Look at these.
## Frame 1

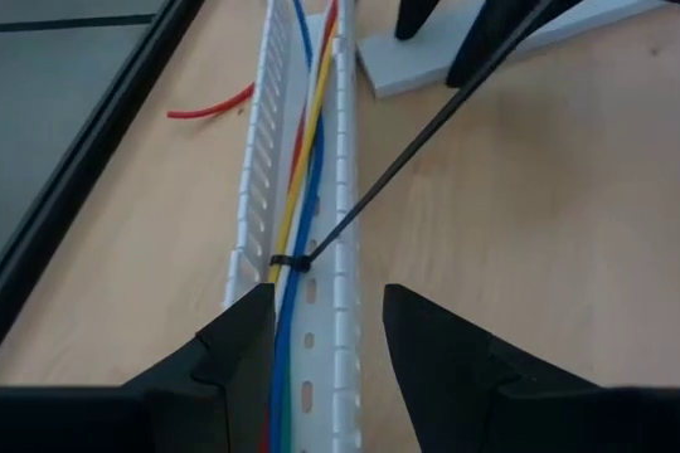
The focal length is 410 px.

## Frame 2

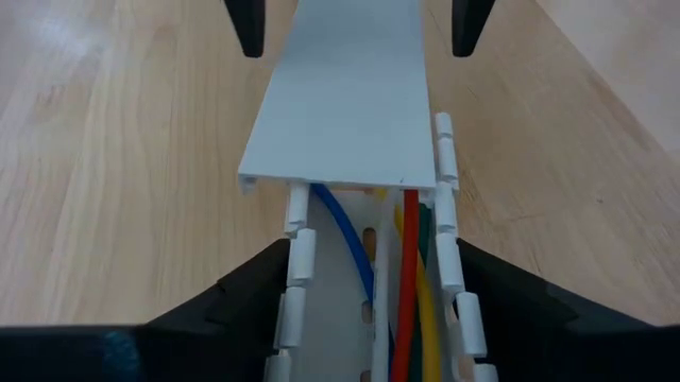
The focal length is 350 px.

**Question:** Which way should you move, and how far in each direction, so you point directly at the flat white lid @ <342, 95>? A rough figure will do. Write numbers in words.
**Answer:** one centimetre left and five centimetres up

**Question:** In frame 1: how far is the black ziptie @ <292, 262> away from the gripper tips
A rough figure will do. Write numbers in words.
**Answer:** ten centimetres

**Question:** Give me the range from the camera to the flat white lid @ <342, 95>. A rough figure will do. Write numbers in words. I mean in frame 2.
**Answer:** eleven centimetres

